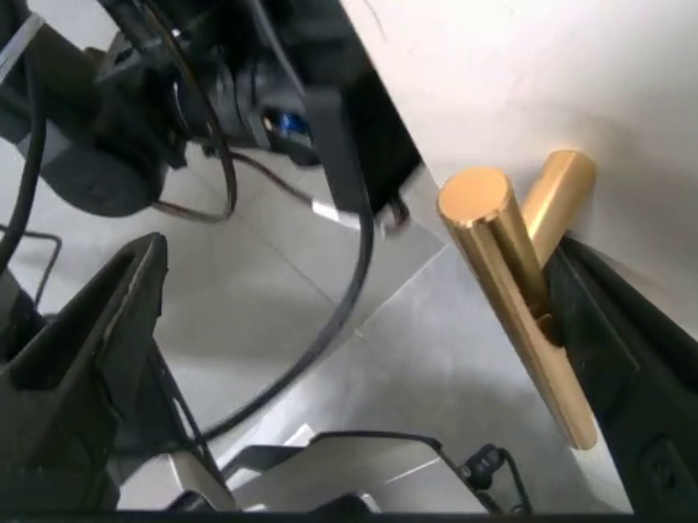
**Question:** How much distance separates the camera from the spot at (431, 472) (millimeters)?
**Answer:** The spot at (431, 472) sits about 504 mm away.

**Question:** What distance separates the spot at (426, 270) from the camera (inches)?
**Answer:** 35.7 in from the camera.

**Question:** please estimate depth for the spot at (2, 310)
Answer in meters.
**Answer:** Maybe 0.375 m.

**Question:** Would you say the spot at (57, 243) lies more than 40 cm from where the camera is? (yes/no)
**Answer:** Yes.

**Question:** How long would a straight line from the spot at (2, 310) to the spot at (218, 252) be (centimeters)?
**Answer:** 31.8 cm or so.

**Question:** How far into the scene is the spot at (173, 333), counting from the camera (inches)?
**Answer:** Looks like 27.7 in.

